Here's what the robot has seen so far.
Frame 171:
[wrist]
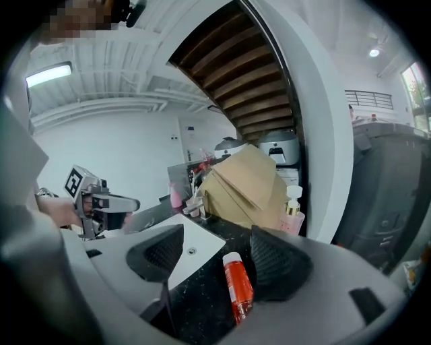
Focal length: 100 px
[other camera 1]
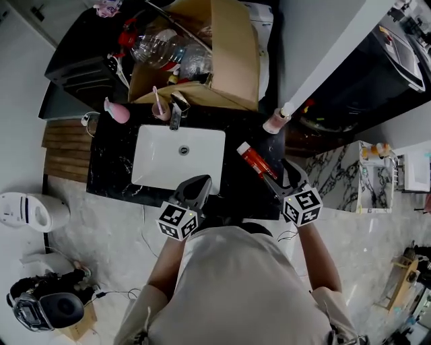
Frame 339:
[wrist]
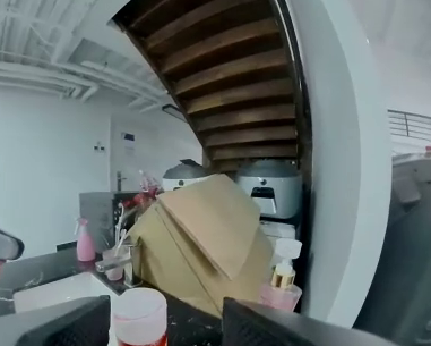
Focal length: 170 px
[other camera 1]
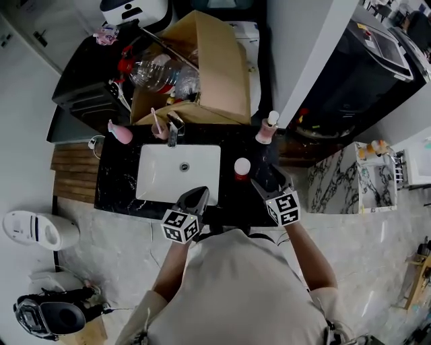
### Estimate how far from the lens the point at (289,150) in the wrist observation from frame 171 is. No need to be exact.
1.0 metres.

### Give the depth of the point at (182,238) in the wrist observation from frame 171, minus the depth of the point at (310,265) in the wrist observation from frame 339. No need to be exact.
-1.0 metres.

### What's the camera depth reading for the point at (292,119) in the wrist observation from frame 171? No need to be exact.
1.6 metres.

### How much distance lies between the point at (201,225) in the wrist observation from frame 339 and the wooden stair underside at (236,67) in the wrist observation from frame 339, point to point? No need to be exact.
1.7 metres.

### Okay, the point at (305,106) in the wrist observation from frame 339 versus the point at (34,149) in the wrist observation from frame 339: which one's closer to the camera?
The point at (34,149) in the wrist observation from frame 339.

